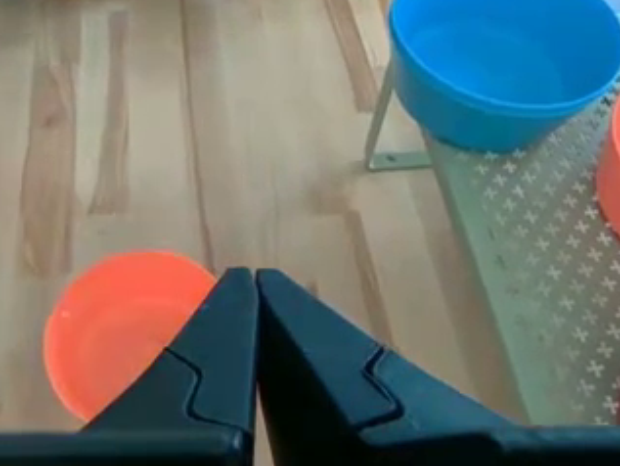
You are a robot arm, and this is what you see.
Question: How far is point (298, 147) from point (454, 91)? Measure in millimeters.
Answer: 227 millimeters.

Question: Could you estimate how far point (253, 67) is from the camera? Measure in millimeters.
Answer: 577 millimeters.

Question: In this picture, how far from the camera is point (268, 292)? Measure in millimeters.
Answer: 95 millimeters.

Question: Find the depth of point (298, 147). Measure in millimeters.
Answer: 535 millimeters.

Question: distance from camera to point (8, 55)? Measure in millimeters.
Answer: 556 millimeters.

